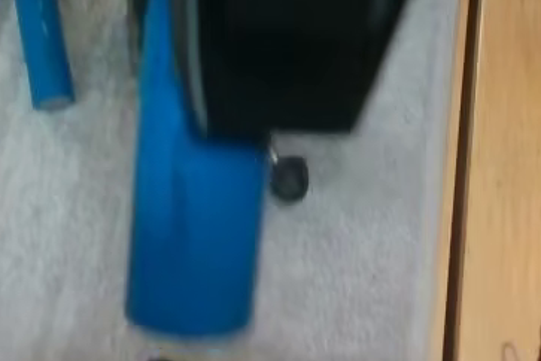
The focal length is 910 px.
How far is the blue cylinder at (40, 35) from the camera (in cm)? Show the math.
Real size ≈ 1.7 cm
Opposite edges: (21, 39), (62, 32)
Size in the image = √((62 - 21)² + (39 - 32)²) = 42 px
Depth = focal length · real size / size in the image = 910 · 1.7 / 42 = 36.8 cm
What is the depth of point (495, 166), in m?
0.380
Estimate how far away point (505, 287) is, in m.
0.362
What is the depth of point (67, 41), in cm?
39.8
